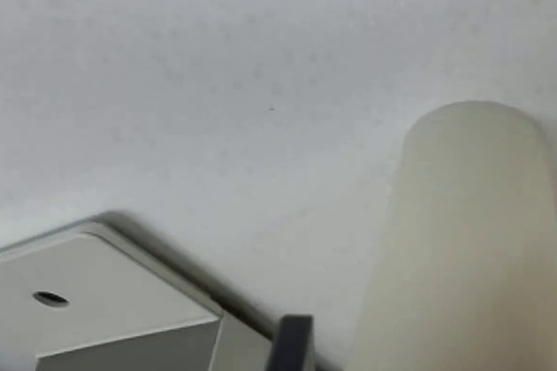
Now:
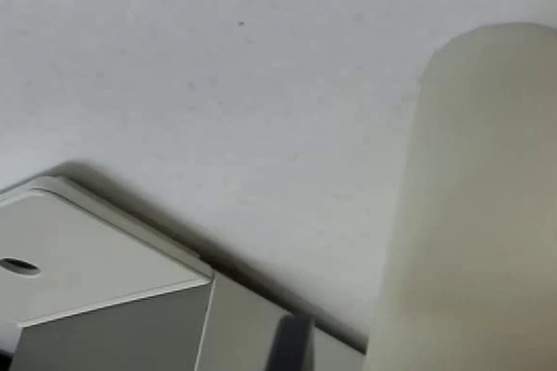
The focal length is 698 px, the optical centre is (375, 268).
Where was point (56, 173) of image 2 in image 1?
[98, 220]
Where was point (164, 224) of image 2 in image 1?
[182, 267]
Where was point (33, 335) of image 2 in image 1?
[49, 365]
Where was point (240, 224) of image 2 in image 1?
[248, 270]
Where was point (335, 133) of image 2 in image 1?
[336, 195]
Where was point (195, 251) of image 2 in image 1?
[208, 292]
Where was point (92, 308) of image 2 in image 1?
[108, 341]
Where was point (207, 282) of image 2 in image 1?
[216, 319]
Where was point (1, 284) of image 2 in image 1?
[31, 316]
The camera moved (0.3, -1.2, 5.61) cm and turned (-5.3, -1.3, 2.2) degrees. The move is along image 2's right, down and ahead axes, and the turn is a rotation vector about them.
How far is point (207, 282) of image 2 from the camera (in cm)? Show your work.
In image 1: (216, 319)
Lens distortion: small
Without the rotation = (216, 319) rotated by (5.3, 1.3, -2.2) degrees = (234, 260)
Parallax in x = 234 − 207 = 27 px
Pixels from centre = 234 − 375 = -141 px
Depth = (focal length × move right − pixels from centre × move ahead) / parallax = (698 × 0.3 − (-141) × 5.61) / 27 = (209.4 − (-791.01)) / 27 = 1000.41 / 27 = 37.1 cm
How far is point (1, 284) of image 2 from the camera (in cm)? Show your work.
In image 1: (31, 316)
Lens distortion: small
Without the rotation = (31, 316) rotated by (5.3, 1.3, -2.2) degrees = (52, 264)
Parallax in x = 52 − 1 = 51 px
Pixels from centre = 52 − 375 = -323 px
Depth = (focal length × move right − pixels from centre × move ahead) / parallax = (698 × 0.3 − (-323) × 5.61) / 51 = (209.4 − (-1812.03)) / 51 = 2021.43 / 51 = 39.6 cm
